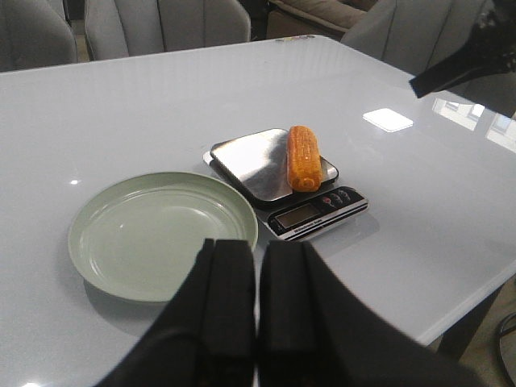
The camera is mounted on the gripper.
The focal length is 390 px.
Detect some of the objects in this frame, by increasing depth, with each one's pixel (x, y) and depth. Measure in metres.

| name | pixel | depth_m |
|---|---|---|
| green plate | [139, 238] | 0.440 |
| digital kitchen scale | [255, 164] | 0.523 |
| gray chair | [34, 33] | 0.943 |
| gray chair | [114, 28] | 1.073 |
| gray chair | [411, 36] | 1.096 |

